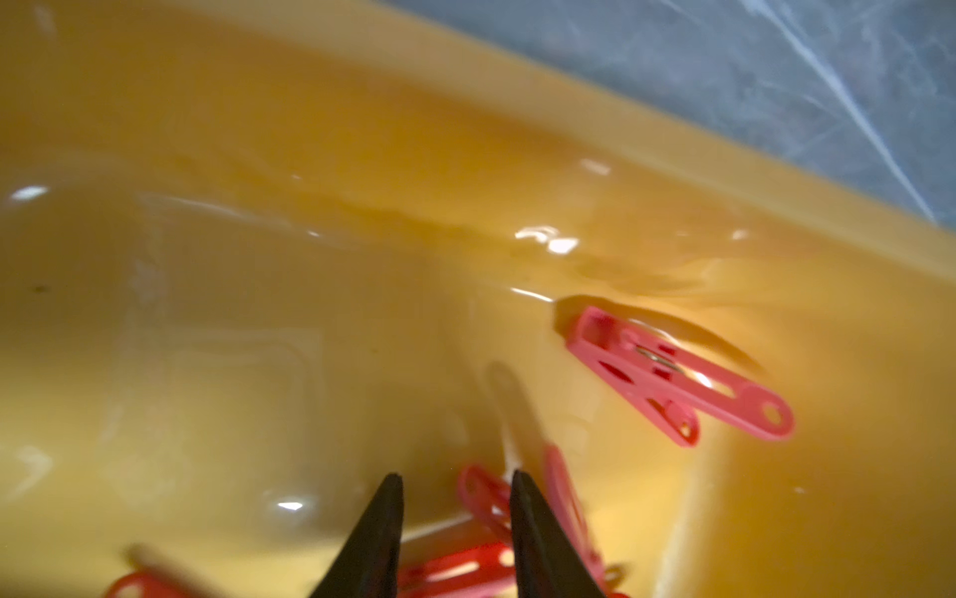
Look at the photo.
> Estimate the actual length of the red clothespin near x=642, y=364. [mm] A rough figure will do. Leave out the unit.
67
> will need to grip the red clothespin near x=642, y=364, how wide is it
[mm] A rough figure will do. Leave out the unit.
24
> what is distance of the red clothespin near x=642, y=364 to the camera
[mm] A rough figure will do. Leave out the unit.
93
